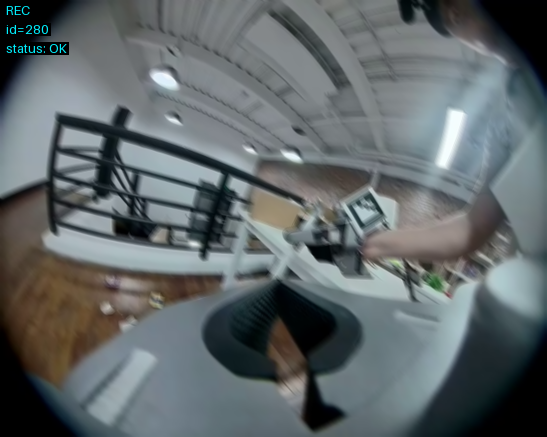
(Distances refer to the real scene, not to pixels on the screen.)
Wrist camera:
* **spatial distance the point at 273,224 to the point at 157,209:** 6.1 metres
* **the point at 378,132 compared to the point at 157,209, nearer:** The point at 378,132
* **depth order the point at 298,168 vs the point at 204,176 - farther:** The point at 204,176
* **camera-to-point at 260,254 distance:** 1.6 metres
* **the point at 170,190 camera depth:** 4.5 metres
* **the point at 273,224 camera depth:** 0.6 metres
